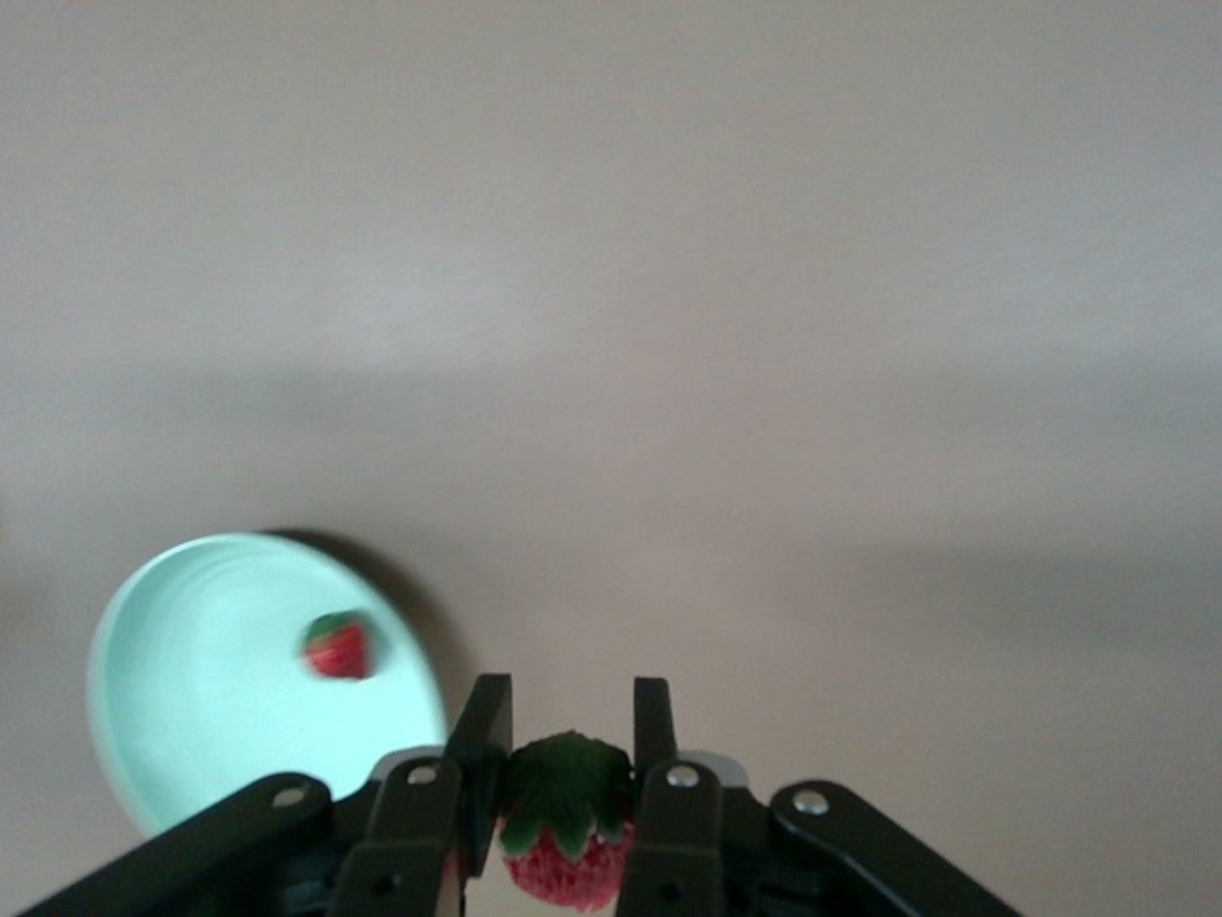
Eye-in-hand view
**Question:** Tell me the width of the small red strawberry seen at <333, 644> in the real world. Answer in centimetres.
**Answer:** Close to 3.1 centimetres.

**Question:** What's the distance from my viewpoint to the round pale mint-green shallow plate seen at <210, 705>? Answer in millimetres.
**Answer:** Somewhere near 403 millimetres.

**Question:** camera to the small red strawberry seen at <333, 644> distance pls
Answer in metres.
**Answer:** It's about 0.353 metres away.

